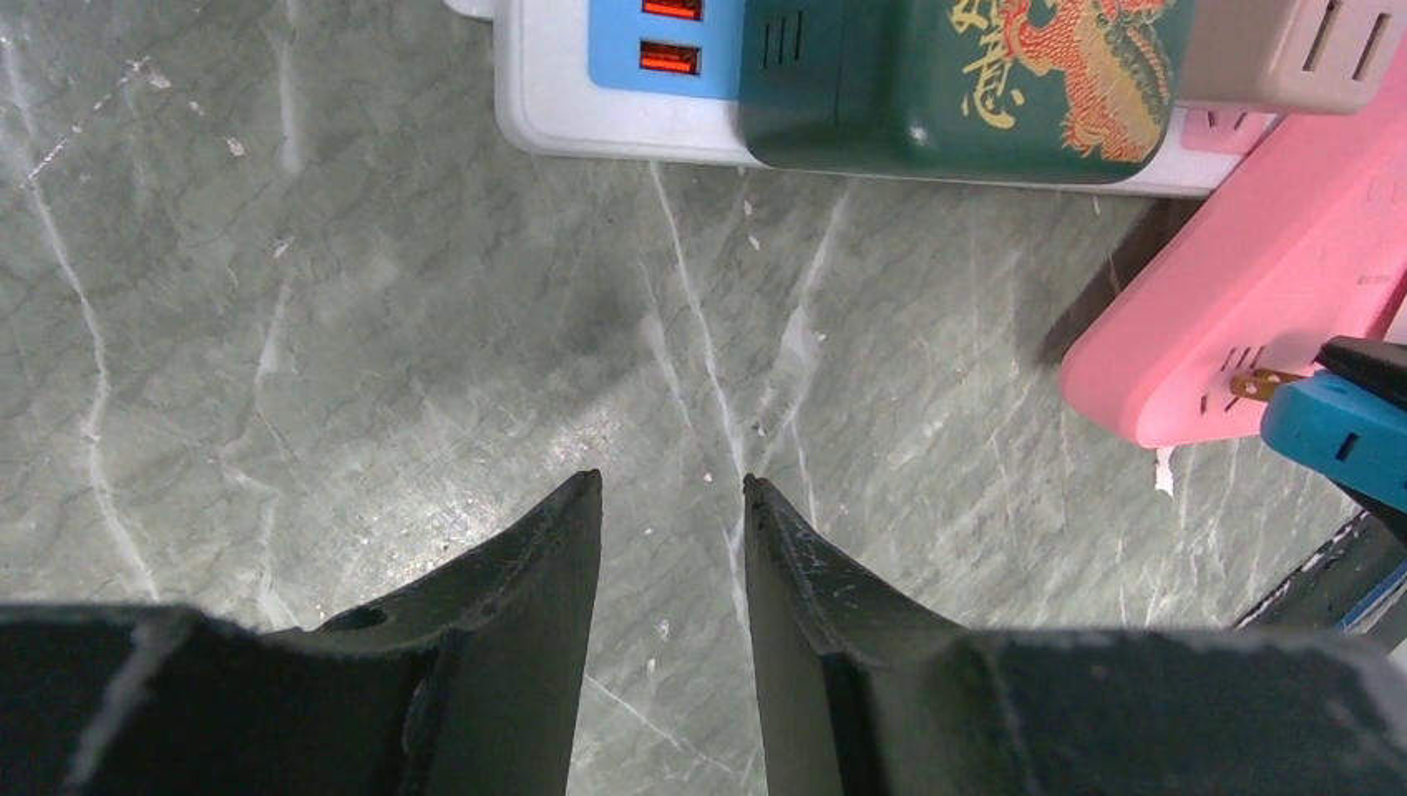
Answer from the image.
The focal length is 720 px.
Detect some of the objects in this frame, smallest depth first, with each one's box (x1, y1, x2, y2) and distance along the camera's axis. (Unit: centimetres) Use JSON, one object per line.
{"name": "dark green power adapter", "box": [738, 0, 1195, 184], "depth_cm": 10.7}
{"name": "white power strip", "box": [446, 0, 1243, 197], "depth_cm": 13.7}
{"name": "beige power plug", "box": [1178, 0, 1407, 114], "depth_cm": 14.0}
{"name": "pink power strip", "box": [1060, 48, 1407, 448], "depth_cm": 18.6}

